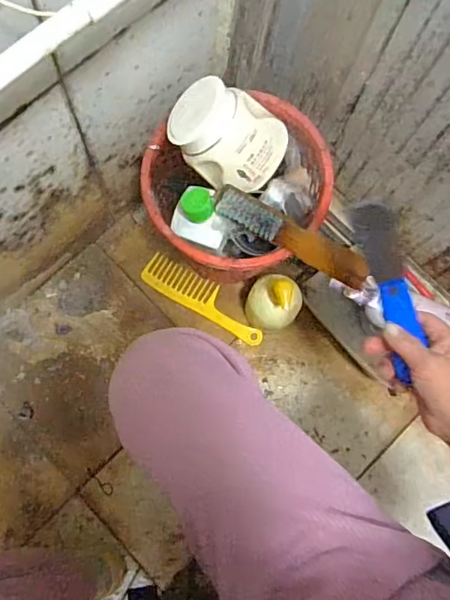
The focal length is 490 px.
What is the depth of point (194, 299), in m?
0.853
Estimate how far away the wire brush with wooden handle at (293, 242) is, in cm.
61.0
